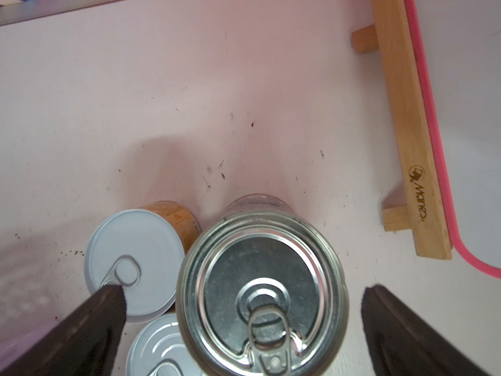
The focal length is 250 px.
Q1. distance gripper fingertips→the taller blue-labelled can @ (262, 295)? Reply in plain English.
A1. It's 1.4 inches.

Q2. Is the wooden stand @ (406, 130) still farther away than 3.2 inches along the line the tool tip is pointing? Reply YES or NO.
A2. YES

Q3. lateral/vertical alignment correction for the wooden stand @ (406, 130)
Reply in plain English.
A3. Slide 4.5 inches right and 1.0 inches up.

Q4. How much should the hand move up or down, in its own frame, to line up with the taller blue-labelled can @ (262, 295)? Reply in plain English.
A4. Go 1.1 inches down.

